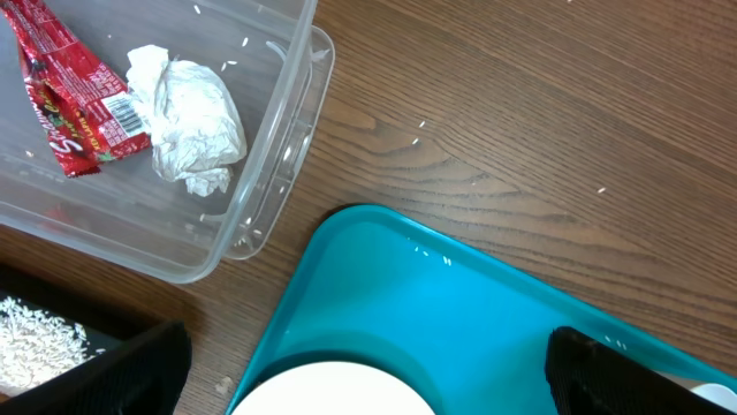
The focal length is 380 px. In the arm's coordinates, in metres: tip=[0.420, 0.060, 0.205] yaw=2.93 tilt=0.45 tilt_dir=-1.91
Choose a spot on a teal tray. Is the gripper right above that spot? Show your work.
Teal tray: pixel (403, 303)
Going straight down, the gripper lands at: (352, 247)
Error right in the image: about 0.043 m
Error up in the image: about -0.046 m
Image right, in the arm's axes = (cos(yaw), sin(yaw)) = (cos(2.93), sin(2.93)) = (-0.978, 0.210)
Image up, in the arm's axes = (-sin(yaw), cos(yaw)) = (-0.210, -0.978)
Move = error right * image right + error up * image up = 0.043 * (-0.978, 0.210) + (-0.046) * (-0.210, -0.978) = (-0.032, 0.054) m
New position = tip + move = (0.420, 0.060) + (-0.032, 0.054) = (0.388, 0.114) m
Distance to move = sqrt((-0.032)^2 + 0.054^2) = 0.063 m
Lined up (within 0.02 m)? 0.063 >= 0.02, so no
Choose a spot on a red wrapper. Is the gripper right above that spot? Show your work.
Red wrapper: pixel (77, 92)
Going straight down, the gripper lands at: (352, 247)
Error right in the image: about -0.179 m
Error up in the image: about 0.104 m
Image right, in the arm's axes = (cos(yaw), sin(yaw)) = (cos(2.93), sin(2.93)) = (-0.978, 0.210)
Image up, in the arm's axes = (-sin(yaw), cos(yaw)) = (-0.210, -0.978)
Move = error right * image right + error up * image up = -0.179 * (-0.978, 0.210) + 0.104 * (-0.210, -0.978) = (0.153, -0.139) m
New position = tip + move = (0.420, 0.060) + (0.153, -0.139) = (0.573, -0.079) m
Distance to move = sqrt(0.153^2 + (-0.139)^2) = 0.207 m
Lined up (within 0.02 m)? 0.207 >= 0.02, so no
